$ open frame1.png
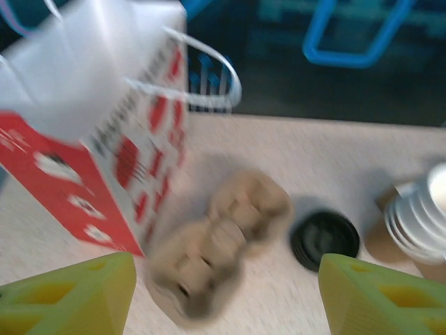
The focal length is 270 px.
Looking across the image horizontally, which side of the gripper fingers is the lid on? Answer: right
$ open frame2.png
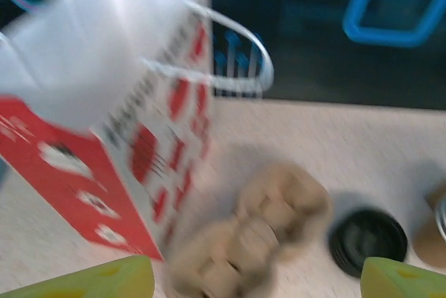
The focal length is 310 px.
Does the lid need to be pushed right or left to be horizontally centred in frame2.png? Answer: left
